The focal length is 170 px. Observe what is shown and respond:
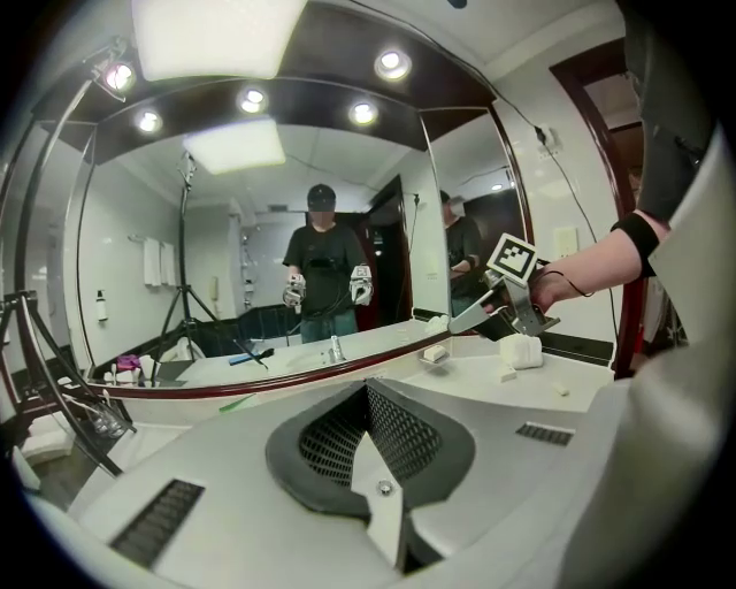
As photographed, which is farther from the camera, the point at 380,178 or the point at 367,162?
the point at 380,178

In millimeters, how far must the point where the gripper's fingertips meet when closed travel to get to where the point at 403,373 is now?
525

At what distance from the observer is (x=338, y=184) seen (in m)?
1.605

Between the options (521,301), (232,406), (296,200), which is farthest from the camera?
(296,200)

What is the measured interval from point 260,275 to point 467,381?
7.836 ft

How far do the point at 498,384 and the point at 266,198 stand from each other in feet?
7.590

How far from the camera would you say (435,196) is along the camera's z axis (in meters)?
0.953

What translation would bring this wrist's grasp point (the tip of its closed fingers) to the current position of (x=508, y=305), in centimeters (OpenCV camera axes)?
(21.5, -3.2, 11.2)

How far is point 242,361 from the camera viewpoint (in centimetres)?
76.3

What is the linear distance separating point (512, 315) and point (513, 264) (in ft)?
0.275

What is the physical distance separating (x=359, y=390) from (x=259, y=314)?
2.518 meters

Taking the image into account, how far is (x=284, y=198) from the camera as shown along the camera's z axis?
5.559 ft

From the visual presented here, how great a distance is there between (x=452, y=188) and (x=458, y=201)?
0.100m

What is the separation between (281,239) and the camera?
7.066ft

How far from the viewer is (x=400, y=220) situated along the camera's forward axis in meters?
1.299

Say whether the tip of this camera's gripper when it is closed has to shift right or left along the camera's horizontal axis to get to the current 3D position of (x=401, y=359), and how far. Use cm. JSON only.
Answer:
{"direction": "right", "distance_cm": 11.9}

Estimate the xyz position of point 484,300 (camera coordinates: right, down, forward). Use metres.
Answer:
(0.190, 0.015, 0.242)

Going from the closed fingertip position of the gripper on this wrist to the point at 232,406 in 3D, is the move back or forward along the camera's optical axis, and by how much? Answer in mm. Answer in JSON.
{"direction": "forward", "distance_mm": 165}

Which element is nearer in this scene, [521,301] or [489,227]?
[521,301]

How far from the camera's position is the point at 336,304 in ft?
3.740

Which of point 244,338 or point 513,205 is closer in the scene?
point 513,205

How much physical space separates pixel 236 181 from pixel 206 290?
107.2 centimetres

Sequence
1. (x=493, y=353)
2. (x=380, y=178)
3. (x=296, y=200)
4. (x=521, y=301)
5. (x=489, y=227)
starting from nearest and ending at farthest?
(x=521, y=301) < (x=493, y=353) < (x=489, y=227) < (x=380, y=178) < (x=296, y=200)

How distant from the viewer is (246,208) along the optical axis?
1.714 meters

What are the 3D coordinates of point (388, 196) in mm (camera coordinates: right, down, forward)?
(212, -845, 1419)

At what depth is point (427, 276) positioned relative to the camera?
1137mm

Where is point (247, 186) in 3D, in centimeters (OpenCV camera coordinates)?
(-111.3, -100.1, 133.0)
